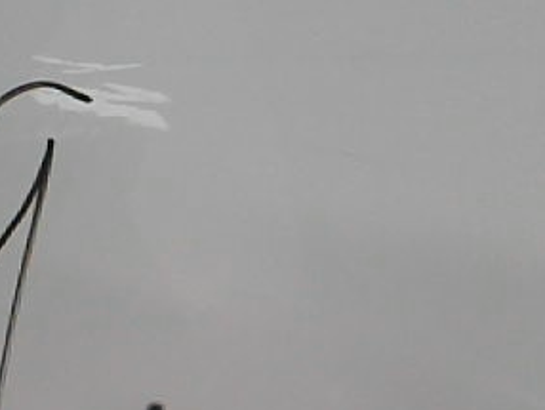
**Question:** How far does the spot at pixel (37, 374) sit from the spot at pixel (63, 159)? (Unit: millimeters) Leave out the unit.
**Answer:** 95

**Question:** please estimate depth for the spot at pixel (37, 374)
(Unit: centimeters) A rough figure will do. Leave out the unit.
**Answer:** 40

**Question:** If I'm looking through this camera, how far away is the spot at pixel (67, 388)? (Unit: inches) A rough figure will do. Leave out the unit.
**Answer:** 15

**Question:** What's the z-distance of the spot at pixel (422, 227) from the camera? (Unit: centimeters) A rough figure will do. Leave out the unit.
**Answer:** 34

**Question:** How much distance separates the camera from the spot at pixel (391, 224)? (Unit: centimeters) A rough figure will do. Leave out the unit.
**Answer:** 35

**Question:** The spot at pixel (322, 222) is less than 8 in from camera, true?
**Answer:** no

